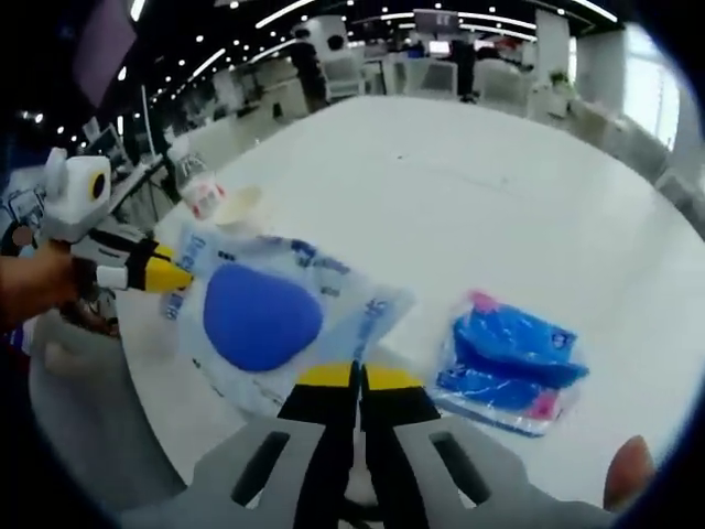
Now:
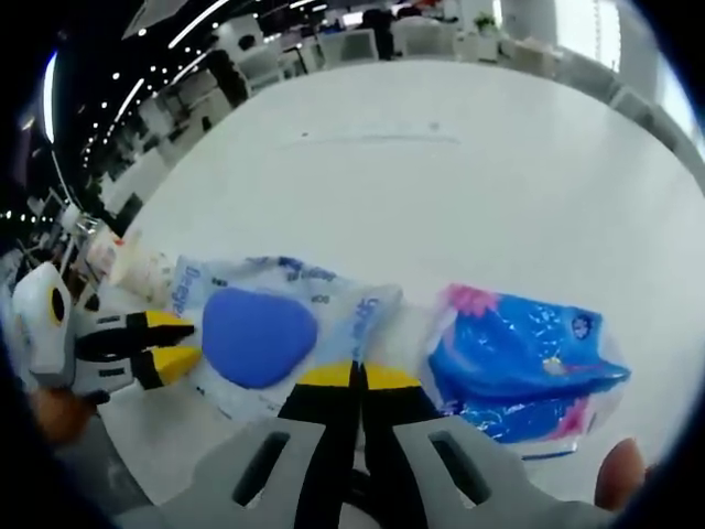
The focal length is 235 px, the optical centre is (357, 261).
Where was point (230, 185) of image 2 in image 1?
[327, 177]
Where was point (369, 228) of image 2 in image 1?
[444, 241]
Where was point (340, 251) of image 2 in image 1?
[422, 251]
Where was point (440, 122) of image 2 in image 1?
[506, 177]
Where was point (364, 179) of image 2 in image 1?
[443, 206]
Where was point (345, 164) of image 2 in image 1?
[430, 191]
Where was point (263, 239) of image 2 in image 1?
[361, 228]
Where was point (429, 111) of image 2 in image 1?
[497, 164]
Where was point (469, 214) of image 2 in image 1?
[513, 249]
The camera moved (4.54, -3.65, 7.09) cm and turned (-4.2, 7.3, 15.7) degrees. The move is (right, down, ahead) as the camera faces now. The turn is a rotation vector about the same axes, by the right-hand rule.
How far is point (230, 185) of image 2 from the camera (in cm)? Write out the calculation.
Match in image 1: (327, 177)
Lens distortion: too large to triangulate
Estimated depth ≈ 30.2 cm
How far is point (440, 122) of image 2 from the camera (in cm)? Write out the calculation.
Match in image 1: (506, 177)
Lens distortion: too large to triangulate
Estimated depth ≈ 27.2 cm
